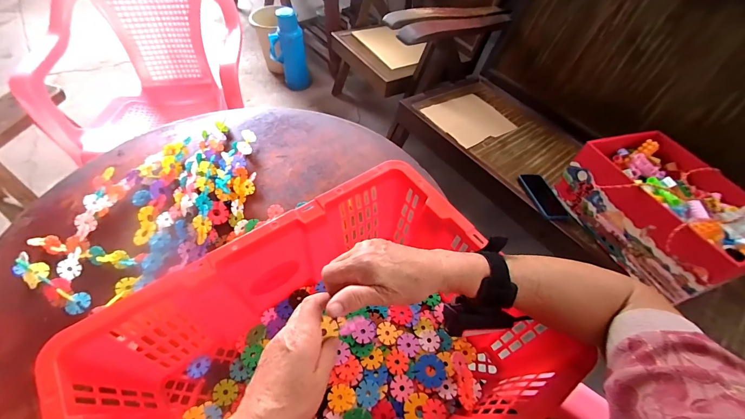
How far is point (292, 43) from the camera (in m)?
1.548
